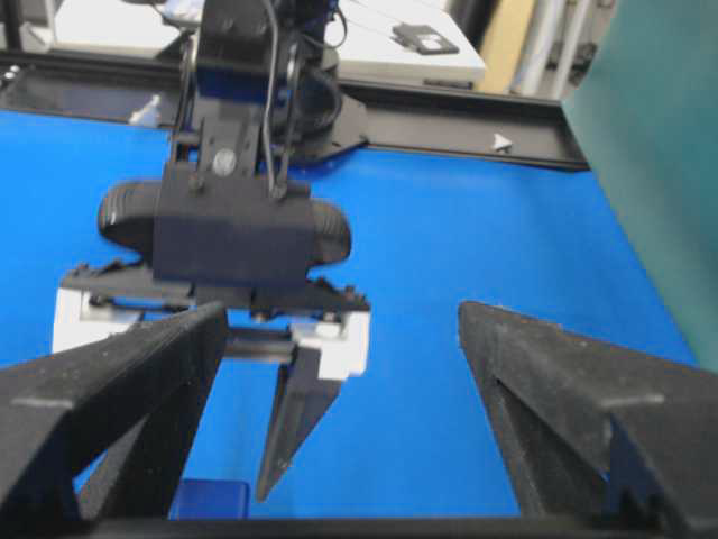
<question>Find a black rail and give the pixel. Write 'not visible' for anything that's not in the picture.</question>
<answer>column 449, row 111</answer>
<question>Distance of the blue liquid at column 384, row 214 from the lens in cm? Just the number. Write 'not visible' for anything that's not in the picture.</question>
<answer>not visible</answer>
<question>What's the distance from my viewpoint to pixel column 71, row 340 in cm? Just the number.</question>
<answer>27.3</answer>
